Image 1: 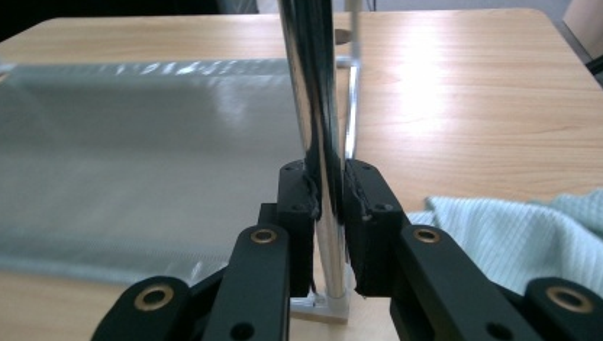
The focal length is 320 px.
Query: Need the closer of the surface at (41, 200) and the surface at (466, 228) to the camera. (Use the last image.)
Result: surface at (466, 228)
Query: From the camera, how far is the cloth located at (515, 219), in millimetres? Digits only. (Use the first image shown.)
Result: 161
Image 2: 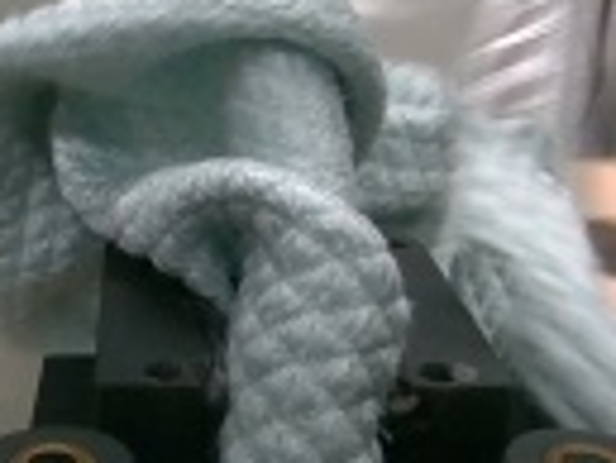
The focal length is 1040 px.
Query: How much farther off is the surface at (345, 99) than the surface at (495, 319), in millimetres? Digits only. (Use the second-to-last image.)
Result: 253
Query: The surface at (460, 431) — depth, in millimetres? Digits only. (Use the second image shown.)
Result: 77
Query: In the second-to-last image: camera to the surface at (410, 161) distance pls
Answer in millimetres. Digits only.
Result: 235
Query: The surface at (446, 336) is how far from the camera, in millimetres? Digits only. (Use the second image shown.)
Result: 84
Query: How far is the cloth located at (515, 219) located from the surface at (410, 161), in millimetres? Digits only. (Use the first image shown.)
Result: 85
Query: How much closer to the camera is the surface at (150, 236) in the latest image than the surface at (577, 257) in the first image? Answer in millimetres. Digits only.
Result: 48
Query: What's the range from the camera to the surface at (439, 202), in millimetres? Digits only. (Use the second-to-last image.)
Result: 180
